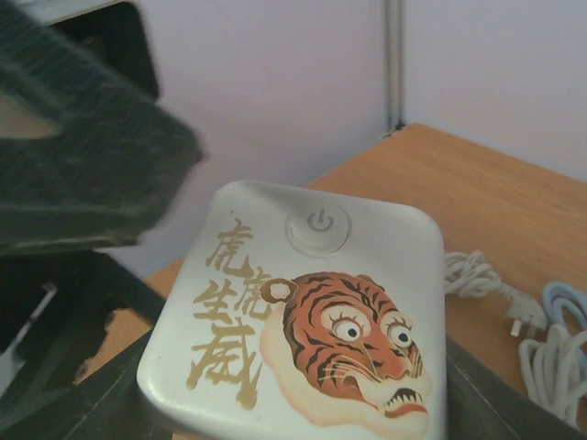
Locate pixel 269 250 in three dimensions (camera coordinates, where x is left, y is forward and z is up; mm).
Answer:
(5, 76, -7)

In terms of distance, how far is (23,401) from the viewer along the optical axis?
0.11 meters

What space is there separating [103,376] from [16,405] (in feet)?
0.25

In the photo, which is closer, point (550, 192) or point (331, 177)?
point (550, 192)

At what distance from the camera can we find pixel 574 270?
40.0cm

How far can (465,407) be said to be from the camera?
63mm

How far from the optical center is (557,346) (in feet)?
1.04

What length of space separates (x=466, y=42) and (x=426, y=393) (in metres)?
0.62

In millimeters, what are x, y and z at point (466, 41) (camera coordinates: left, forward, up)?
(-267, 543, 268)

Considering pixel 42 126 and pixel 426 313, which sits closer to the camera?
pixel 42 126

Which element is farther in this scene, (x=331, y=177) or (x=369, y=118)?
(x=369, y=118)

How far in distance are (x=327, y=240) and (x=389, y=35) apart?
0.67 metres

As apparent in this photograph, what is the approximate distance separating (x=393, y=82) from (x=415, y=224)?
68.1 centimetres

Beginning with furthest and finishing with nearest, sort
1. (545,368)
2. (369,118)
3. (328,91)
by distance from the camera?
1. (369,118)
2. (328,91)
3. (545,368)

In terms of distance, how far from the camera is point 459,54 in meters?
0.56

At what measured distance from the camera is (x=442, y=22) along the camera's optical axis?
1.833ft

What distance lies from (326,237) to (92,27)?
4.27 inches

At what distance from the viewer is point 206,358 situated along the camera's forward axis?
64 mm

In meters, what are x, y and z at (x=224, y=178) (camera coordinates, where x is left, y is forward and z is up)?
(0.108, 0.587, 0.064)

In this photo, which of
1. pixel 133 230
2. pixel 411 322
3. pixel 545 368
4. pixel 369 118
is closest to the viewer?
pixel 133 230

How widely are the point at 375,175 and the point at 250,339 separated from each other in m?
0.57

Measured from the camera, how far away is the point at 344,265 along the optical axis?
7.2 cm

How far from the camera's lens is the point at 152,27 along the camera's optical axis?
0.43 meters
